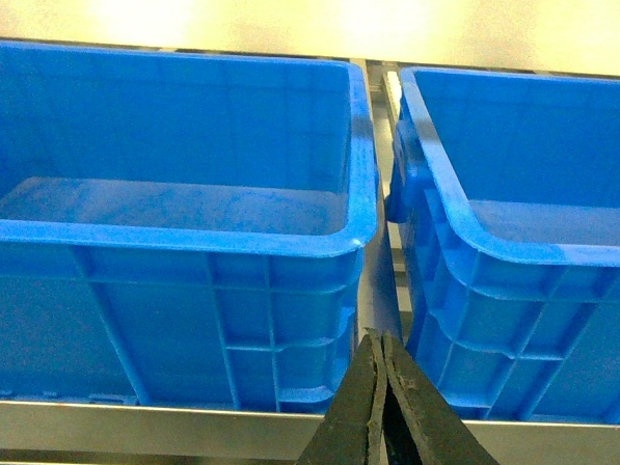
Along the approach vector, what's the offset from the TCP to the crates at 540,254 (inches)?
about 3.8 in
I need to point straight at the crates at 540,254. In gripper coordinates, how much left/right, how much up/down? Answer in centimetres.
right by 8.5 cm, down by 2.9 cm
